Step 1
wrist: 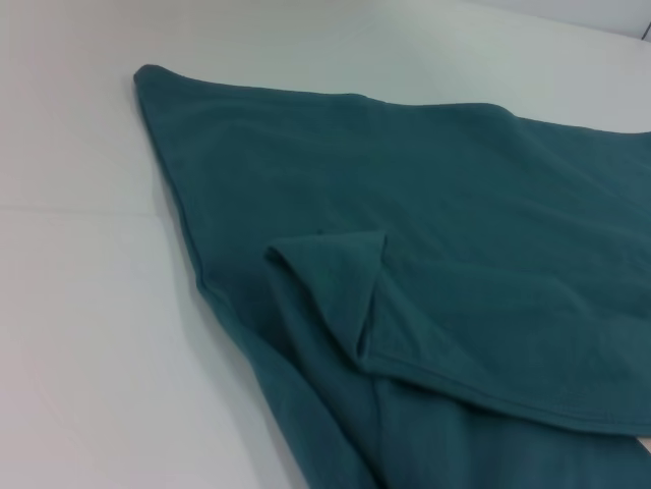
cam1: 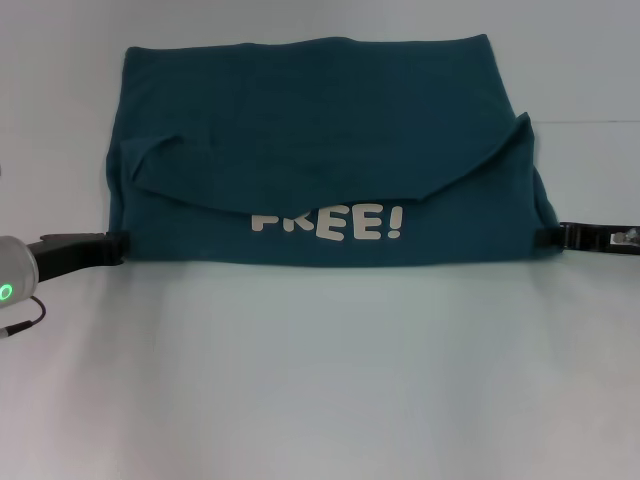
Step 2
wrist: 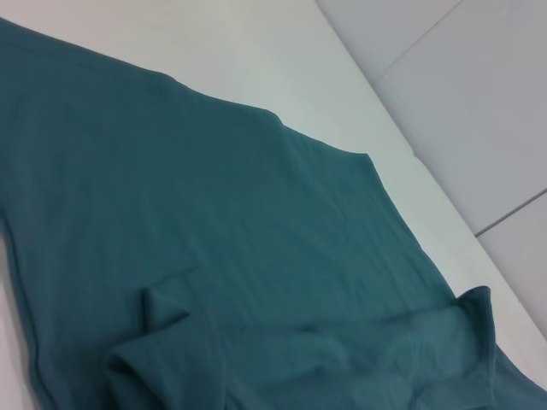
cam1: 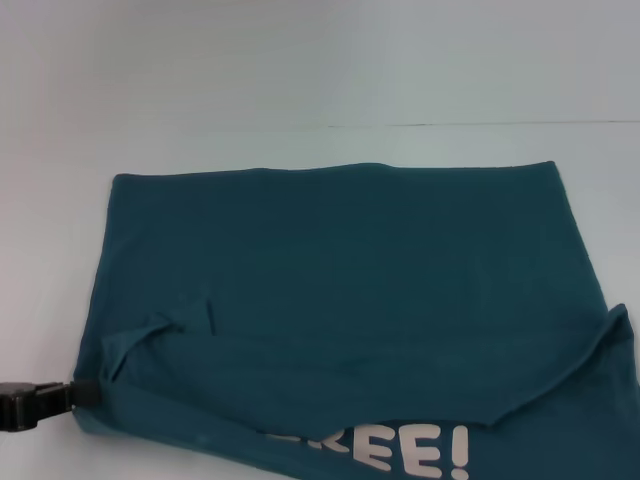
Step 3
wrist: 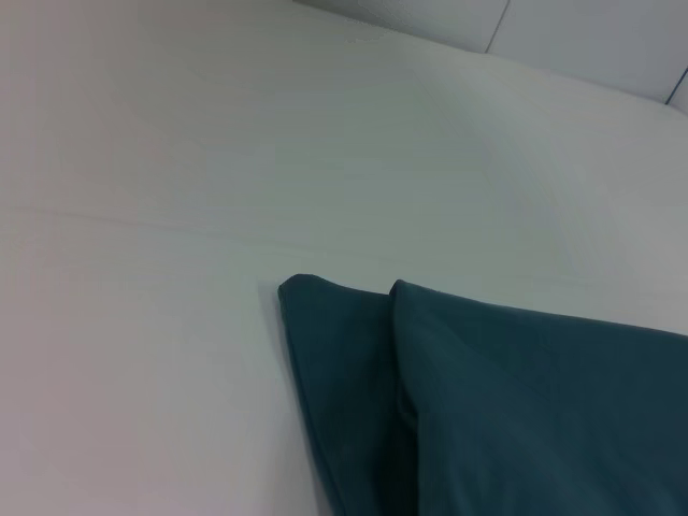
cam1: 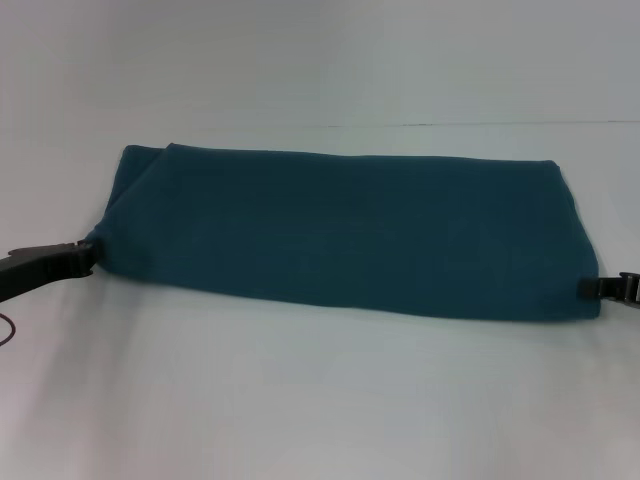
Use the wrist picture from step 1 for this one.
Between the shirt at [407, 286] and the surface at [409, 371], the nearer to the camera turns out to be the surface at [409, 371].
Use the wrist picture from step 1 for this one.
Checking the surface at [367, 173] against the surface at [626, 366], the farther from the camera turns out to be the surface at [367, 173].
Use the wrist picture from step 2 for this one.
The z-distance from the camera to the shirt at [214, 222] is 0.362 meters.
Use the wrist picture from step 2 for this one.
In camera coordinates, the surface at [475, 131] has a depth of 0.949 meters.
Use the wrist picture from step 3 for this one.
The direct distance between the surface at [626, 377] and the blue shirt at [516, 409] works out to 0.097 meters.
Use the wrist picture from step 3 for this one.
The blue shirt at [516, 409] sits 0.311 meters from the camera.
